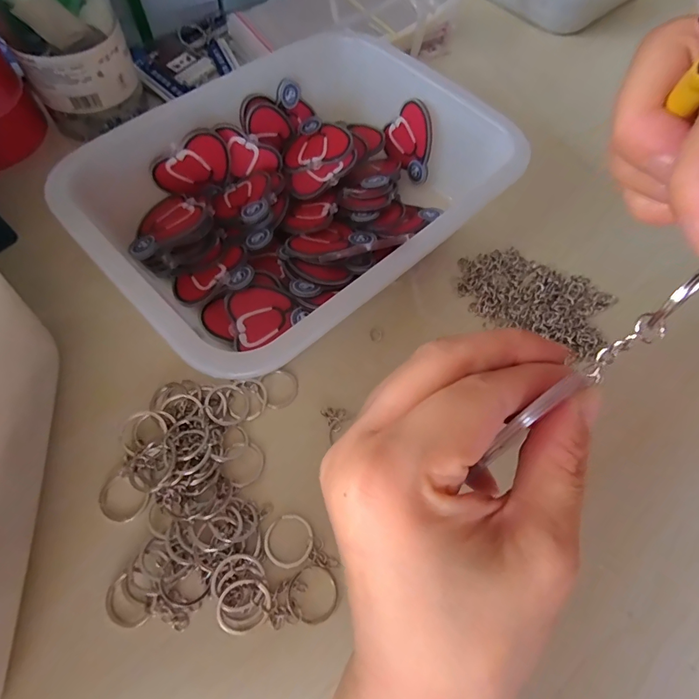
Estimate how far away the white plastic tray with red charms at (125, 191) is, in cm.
27.9
